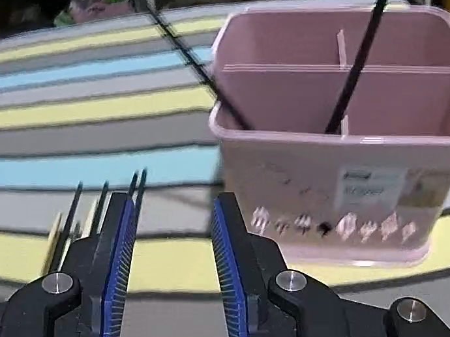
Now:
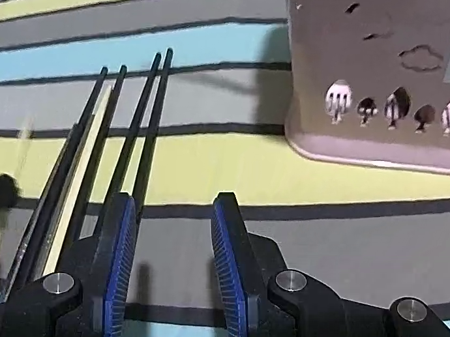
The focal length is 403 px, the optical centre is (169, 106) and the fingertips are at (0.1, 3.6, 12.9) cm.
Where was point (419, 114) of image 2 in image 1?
[321, 226]
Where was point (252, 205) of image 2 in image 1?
[209, 291]
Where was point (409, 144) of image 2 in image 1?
[316, 245]
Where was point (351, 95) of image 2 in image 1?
[269, 217]
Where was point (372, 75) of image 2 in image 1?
[282, 205]
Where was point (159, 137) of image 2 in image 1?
[136, 241]
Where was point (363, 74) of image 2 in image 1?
[276, 204]
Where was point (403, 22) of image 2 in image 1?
[298, 174]
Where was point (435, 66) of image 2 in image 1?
[326, 199]
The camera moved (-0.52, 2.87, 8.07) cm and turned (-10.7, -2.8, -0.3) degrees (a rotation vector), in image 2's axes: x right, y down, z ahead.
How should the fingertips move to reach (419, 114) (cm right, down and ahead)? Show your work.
In image 1: (321, 226)
Lens distortion: too large to triangulate
Depth ≈ 15.1 cm
Right of the camera ≈ 10.9 cm
Down from the camera ≈ 0.3 cm
From the fingertips = (right, down, depth) − fingertips = (10.9, 0.3, 15.1) − (0.1, 3.6, 12.9) = (10.8, -3.3, 2.2) cm
Between the fingers? no
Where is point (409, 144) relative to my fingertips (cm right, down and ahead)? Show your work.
In image 1: (316, 245)
Lens distortion: too large to triangulate
Depth ≈ 16.4 cm
Right of the camera ≈ 11.2 cm
Down from the camera ≈ 1.8 cm
From the fingertips = (right, down, depth) − fingertips = (11.2, 1.8, 16.4) − (0.1, 3.6, 12.9) = (11.1, -1.8, 3.5) cm
Between the fingers? no
